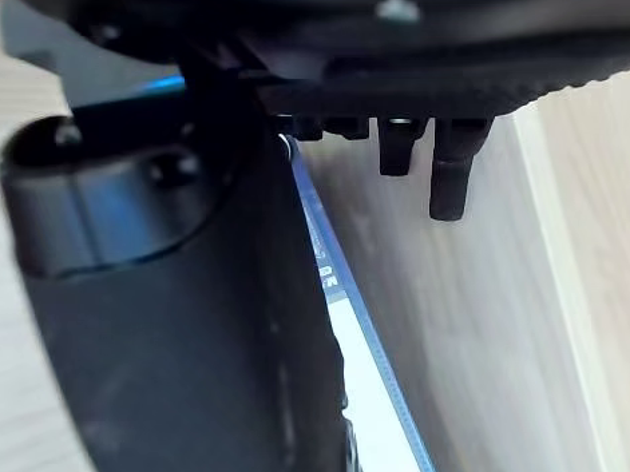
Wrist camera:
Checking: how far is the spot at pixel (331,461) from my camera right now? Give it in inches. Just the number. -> 3.2
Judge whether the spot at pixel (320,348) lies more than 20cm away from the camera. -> no
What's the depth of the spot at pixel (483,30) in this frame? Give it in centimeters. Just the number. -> 4.7
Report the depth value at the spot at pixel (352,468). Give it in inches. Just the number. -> 4.1
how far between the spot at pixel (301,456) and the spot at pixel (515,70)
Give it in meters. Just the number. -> 0.071
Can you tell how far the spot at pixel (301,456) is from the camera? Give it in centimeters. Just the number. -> 7.1
